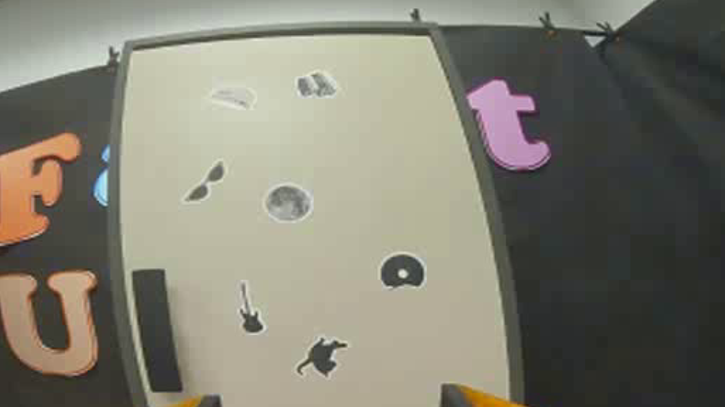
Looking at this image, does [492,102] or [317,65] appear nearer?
[317,65]

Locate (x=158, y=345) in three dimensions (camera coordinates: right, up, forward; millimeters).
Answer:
(-196, -156, 398)

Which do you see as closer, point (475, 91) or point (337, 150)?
point (337, 150)

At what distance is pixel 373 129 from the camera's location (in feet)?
1.669

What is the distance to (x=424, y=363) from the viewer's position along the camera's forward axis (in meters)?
0.455

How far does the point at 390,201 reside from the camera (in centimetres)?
49.0

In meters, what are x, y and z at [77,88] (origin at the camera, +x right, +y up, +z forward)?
(-0.880, 0.438, 1.217)

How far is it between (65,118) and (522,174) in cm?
128.4

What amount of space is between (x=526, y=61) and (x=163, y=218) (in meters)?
1.045

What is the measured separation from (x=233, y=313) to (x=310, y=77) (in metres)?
0.313

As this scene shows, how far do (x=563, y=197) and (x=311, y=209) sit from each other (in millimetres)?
769

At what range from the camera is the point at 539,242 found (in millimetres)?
1004

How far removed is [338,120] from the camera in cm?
50.7

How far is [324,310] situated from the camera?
17.89 inches

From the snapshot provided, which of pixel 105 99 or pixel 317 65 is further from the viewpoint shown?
pixel 105 99

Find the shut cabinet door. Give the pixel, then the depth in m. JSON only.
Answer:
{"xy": [314, 280], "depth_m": 0.460}

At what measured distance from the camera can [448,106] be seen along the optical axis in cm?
52.8

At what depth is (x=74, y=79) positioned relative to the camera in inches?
48.65
